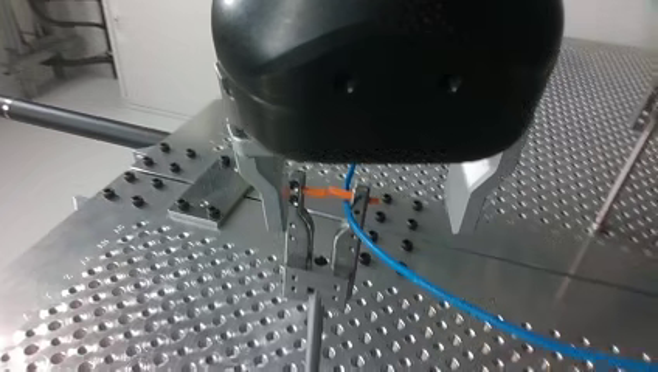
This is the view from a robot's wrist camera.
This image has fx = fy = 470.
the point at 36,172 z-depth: 164 cm
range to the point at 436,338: 33 cm
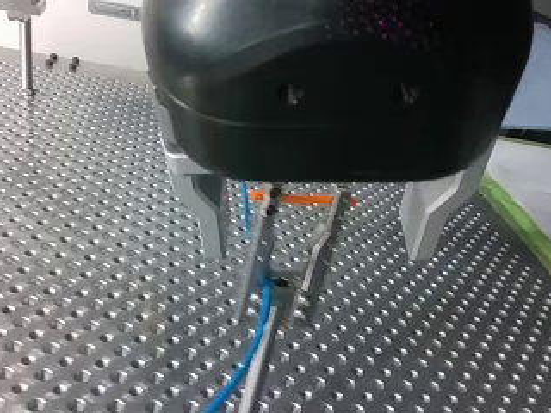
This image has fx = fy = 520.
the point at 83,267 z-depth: 37 cm
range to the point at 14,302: 33 cm
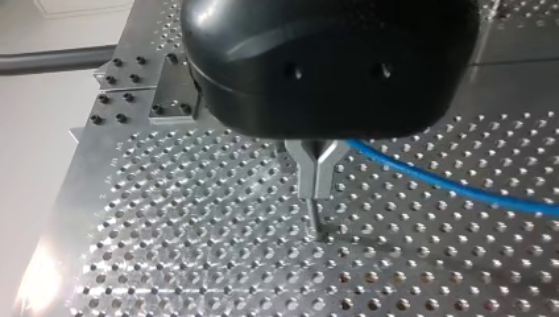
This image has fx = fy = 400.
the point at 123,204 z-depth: 37 cm
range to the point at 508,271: 29 cm
